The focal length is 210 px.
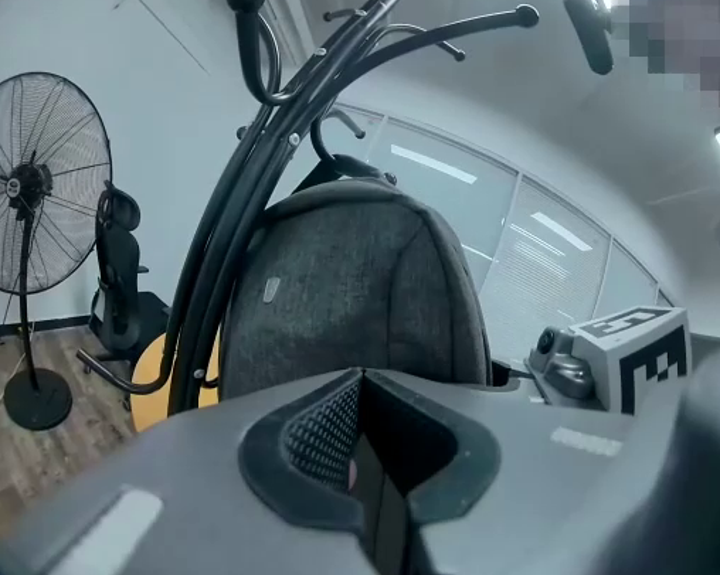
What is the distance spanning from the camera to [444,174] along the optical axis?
1.242m

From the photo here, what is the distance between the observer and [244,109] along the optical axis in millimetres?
1236

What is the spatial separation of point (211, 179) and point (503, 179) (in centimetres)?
214.4

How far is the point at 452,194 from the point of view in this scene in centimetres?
124.4

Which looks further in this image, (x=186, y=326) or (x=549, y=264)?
(x=549, y=264)

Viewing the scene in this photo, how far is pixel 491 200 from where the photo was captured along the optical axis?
3.989ft

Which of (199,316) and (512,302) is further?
(512,302)

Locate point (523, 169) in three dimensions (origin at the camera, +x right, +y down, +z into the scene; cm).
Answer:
(115.7, -81.1, 115.1)

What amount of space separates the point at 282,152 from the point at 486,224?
4.676 feet

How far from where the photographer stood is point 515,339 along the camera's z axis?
125.1 cm

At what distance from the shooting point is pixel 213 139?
1.178m

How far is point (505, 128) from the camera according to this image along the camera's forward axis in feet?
3.710

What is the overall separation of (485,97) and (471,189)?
81.2 centimetres

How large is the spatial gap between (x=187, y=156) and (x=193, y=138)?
0.450 ft

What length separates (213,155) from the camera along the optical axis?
1245mm

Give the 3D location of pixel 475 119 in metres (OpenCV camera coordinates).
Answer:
(0.835, -1.188, 1.155)

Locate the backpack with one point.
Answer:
(357, 281)
